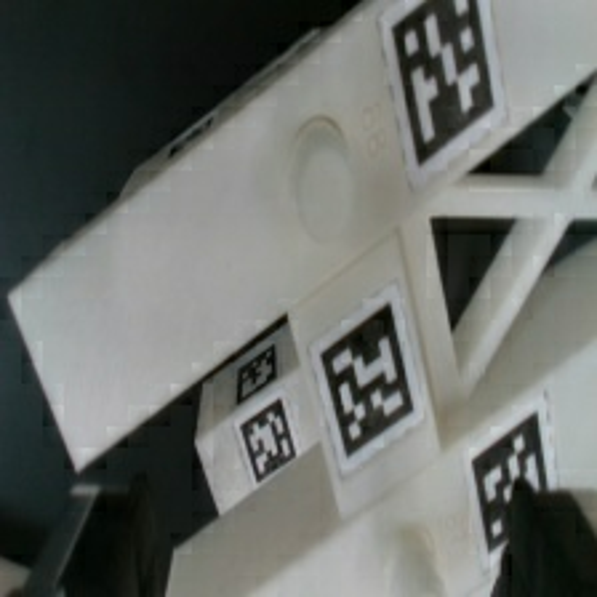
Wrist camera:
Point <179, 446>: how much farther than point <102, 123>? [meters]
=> Point <179, 446> sits deeper in the scene than point <102, 123>, by 0.032 meters.
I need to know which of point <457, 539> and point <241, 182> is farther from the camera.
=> Given point <457, 539> and point <241, 182>, the farther one from the lens is point <457, 539>.
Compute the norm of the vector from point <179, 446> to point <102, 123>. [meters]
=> The distance separating point <179, 446> and point <102, 123> is roughly 0.098 meters.
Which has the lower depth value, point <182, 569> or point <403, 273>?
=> Checking point <182, 569> against point <403, 273>, the one with less depth is point <403, 273>.
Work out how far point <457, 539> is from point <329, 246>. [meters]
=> Between point <457, 539> and point <329, 246>, the distance is 0.064 meters.
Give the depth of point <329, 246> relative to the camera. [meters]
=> Measured from the camera, point <329, 246> is 0.104 meters away.
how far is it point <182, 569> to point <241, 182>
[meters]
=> Between point <182, 569> and point <241, 182>, the distance is 0.085 meters.
